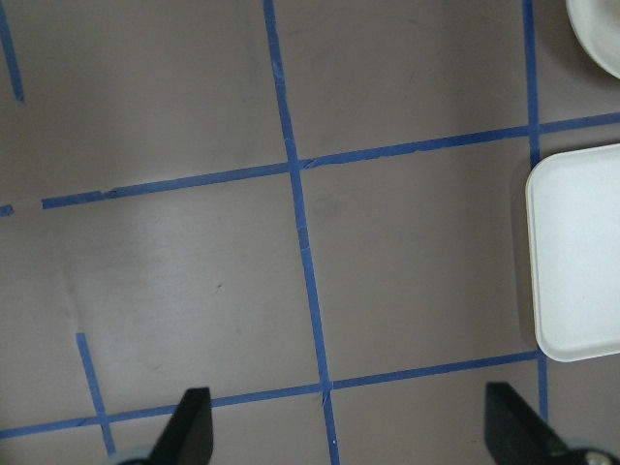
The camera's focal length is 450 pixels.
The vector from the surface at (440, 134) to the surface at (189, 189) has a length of 25.2 centimetres.
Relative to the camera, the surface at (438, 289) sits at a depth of 47.1 centimetres.
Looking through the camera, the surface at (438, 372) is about 49.1 centimetres away.
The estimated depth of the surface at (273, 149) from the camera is 43.7 centimetres.
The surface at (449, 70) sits 42.6 centimetres from the camera.
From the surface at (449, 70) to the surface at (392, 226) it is 15.9 centimetres.
